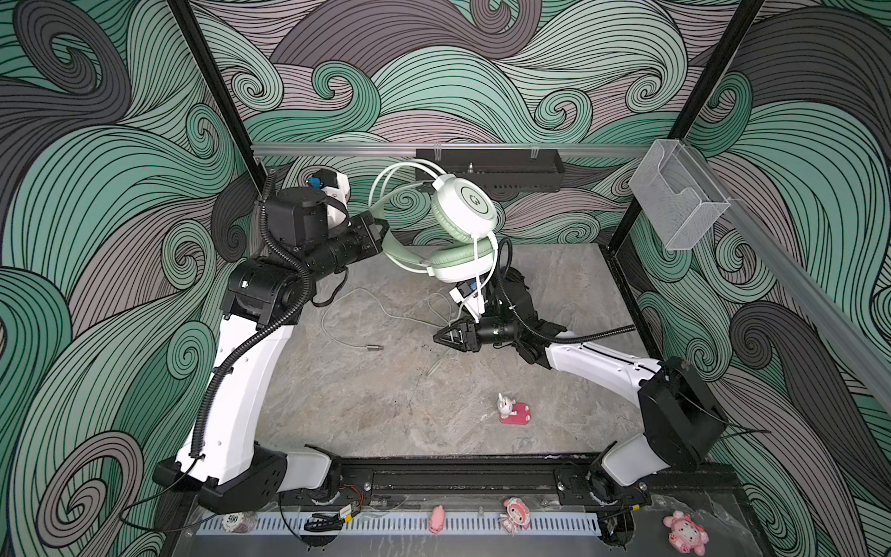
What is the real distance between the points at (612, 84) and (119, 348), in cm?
122.3
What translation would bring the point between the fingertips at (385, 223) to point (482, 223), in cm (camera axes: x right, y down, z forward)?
15.8, 1.9, -13.5
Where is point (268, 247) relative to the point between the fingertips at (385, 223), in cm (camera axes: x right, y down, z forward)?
-11.5, 5.7, -18.9
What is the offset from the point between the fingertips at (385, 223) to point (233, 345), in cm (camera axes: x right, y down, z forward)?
-13.1, 17.0, -23.4
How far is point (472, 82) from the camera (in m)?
0.861
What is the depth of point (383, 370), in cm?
93.4
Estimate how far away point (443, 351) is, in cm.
97.2
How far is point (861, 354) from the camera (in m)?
0.522
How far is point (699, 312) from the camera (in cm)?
89.3
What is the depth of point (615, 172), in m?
1.069
